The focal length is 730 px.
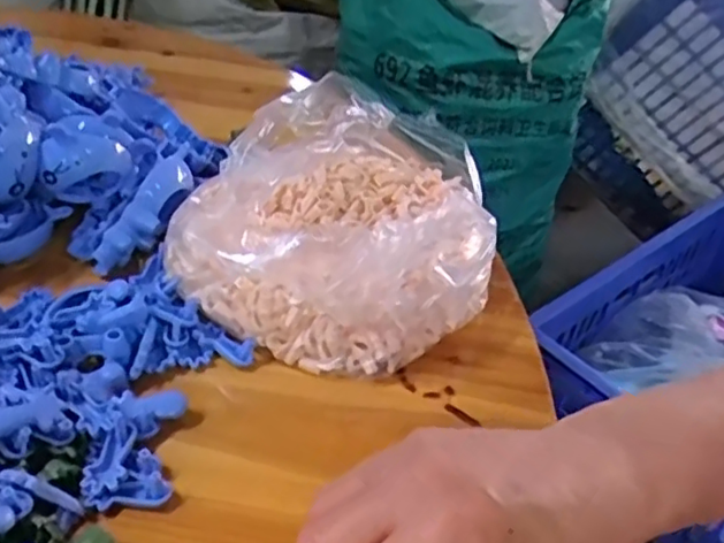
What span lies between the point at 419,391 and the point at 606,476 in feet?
0.562

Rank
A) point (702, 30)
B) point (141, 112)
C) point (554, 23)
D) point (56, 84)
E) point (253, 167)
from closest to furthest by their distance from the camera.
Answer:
point (253, 167), point (56, 84), point (141, 112), point (554, 23), point (702, 30)

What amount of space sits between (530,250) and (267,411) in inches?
35.51

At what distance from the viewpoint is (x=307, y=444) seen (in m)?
0.381

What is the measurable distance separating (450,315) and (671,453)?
0.180 meters

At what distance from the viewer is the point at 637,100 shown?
1.406m

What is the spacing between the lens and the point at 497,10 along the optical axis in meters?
0.985

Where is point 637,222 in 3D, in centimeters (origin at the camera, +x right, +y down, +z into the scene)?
(58.3, -10.4, 154.7)

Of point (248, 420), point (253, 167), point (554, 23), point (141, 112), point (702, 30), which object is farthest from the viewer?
point (702, 30)

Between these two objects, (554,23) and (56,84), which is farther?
(554,23)

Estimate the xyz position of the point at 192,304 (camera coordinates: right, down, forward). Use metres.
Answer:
(-0.098, 0.019, 0.423)

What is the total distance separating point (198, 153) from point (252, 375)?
0.751 ft

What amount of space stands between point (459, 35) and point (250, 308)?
2.408 ft

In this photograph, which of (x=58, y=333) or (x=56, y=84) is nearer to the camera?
(x=58, y=333)

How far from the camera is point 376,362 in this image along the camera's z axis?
41.0 cm

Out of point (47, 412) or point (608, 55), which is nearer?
point (47, 412)

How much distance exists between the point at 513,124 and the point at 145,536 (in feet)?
2.865

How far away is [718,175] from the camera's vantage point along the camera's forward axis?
1.371 meters

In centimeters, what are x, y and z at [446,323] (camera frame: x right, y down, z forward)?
(4.9, 3.1, 42.5)

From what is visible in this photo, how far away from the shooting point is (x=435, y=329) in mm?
424

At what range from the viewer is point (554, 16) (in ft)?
3.383

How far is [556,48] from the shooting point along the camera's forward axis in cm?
104.3

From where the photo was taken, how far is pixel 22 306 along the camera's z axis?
44.1 cm
